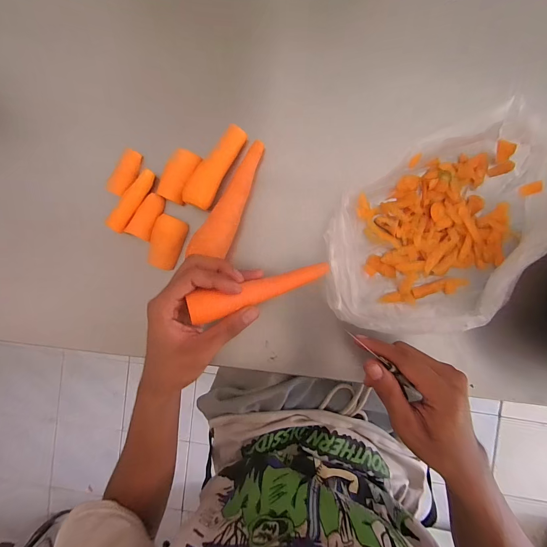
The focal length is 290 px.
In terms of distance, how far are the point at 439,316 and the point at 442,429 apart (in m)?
0.115

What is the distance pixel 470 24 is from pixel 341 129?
1.198ft

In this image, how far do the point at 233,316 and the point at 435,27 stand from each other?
0.835 meters

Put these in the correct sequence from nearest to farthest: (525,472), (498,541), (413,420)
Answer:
(413,420), (498,541), (525,472)

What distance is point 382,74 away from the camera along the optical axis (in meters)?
0.789

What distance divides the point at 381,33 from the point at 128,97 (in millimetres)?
697

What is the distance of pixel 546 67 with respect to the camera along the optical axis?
513 millimetres

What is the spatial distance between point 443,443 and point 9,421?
1.649 meters

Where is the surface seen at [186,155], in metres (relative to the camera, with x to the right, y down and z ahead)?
(-0.108, -0.147, 0.363)

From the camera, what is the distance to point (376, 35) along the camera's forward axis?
75.8 centimetres

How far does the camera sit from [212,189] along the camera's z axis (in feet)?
1.180

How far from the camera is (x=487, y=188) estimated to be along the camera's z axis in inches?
13.97

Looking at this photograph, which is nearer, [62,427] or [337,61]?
[337,61]

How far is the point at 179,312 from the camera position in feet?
0.890

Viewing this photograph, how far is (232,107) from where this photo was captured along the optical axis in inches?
37.30

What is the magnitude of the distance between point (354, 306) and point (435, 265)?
11.8 cm

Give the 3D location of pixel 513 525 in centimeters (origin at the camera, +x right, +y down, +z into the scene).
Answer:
(24.9, 26.1, 30.3)

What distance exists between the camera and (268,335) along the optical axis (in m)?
0.750

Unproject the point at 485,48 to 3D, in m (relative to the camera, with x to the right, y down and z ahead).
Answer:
(0.437, -0.463, 0.603)

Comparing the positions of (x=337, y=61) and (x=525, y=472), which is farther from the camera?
(x=525, y=472)

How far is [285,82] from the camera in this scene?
0.907m

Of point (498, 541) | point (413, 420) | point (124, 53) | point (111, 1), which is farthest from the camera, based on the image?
point (124, 53)
